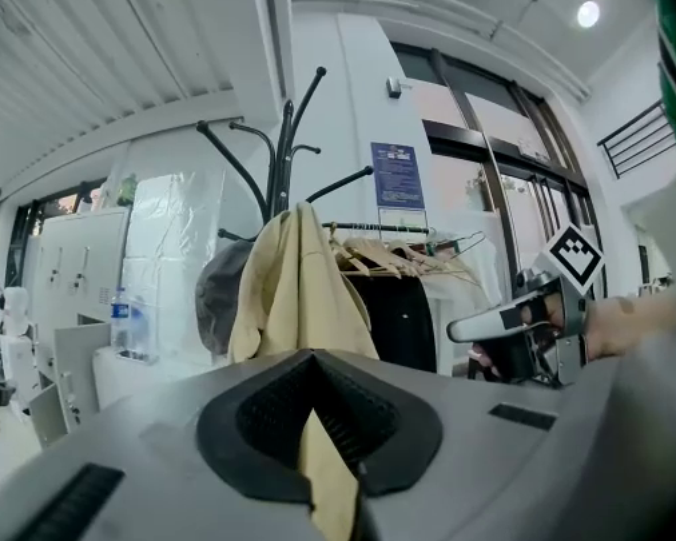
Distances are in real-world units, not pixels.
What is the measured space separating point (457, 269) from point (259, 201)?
0.953 meters

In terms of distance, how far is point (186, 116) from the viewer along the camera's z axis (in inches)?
37.62

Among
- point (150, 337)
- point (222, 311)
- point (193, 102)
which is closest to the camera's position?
point (222, 311)

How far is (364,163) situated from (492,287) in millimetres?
1010

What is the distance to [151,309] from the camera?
513 millimetres

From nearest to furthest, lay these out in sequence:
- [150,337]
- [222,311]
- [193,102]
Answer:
1. [222,311]
2. [150,337]
3. [193,102]

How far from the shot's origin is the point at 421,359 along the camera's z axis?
698mm

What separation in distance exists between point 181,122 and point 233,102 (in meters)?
0.428

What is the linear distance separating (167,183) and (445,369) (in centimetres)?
164.7

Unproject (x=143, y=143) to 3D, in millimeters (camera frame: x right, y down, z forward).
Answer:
(-1509, -992, 960)

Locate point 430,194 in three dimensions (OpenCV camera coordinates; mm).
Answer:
(586, -459, 1167)

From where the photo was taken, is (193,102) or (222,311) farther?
(193,102)

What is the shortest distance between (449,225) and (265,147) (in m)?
1.487

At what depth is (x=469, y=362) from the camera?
1.414 meters

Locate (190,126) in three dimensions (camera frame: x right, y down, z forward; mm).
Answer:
(-1070, -1072, 1027)

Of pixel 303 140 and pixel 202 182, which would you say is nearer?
pixel 202 182

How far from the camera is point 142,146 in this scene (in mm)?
957

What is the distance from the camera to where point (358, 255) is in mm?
815

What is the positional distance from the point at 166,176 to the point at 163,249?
29.6cm

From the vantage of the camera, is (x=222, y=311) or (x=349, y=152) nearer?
(x=222, y=311)

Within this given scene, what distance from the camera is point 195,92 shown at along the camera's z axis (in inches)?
35.88

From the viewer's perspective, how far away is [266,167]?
1065 mm

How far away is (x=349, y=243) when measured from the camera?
33.76 inches
